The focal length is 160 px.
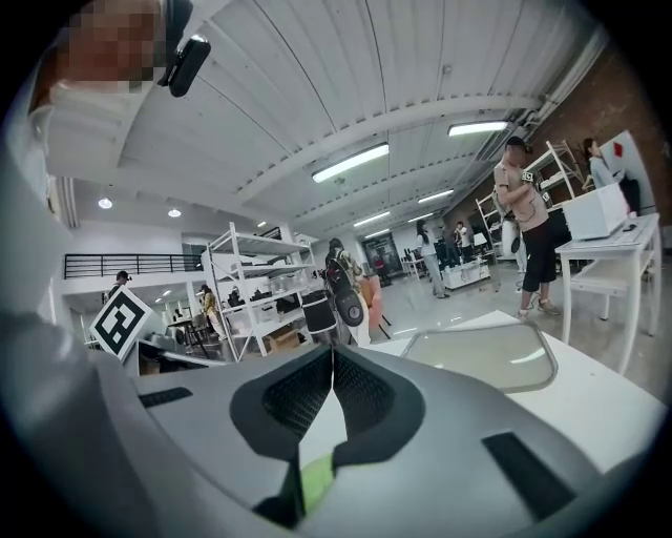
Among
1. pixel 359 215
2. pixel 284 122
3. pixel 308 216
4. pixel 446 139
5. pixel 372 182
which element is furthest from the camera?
pixel 359 215

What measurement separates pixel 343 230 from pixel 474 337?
498.1 cm

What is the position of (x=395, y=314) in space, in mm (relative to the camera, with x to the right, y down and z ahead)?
(1180, 980, 2900)

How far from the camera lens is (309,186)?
3.067m

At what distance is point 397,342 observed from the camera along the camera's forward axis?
1.640ft

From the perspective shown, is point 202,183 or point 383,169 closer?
point 202,183

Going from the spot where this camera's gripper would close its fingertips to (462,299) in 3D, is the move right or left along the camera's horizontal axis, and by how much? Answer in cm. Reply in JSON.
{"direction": "right", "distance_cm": 230.9}

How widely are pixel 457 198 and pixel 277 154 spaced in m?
5.826

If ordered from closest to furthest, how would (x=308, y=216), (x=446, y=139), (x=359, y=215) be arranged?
1. (x=446, y=139)
2. (x=308, y=216)
3. (x=359, y=215)

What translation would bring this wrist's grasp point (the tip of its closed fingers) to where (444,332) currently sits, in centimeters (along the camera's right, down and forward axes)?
(36.5, 16.9, 32.6)

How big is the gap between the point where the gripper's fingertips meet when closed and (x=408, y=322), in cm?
273.5

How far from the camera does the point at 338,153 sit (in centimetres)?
233.6

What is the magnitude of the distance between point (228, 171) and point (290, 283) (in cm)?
207.6

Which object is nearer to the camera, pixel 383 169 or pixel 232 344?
pixel 232 344

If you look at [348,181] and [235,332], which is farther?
[348,181]

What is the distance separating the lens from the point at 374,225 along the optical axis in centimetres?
521.6

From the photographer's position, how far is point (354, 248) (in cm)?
495.1

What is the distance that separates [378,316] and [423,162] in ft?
11.515

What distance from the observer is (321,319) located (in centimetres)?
46.3

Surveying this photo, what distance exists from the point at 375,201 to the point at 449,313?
3716 millimetres

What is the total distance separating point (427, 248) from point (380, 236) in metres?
2.188

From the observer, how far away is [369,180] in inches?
134.07

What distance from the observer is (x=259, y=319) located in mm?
1807

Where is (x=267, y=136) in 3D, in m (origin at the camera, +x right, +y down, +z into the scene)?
(-0.868, -1.653, 1.619)

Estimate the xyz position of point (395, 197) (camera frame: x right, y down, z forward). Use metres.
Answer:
(1.908, -2.122, 4.595)

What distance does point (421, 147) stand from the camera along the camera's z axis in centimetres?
248.1

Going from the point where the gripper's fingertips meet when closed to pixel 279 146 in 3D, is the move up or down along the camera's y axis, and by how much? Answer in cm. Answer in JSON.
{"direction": "up", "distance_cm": 171.1}
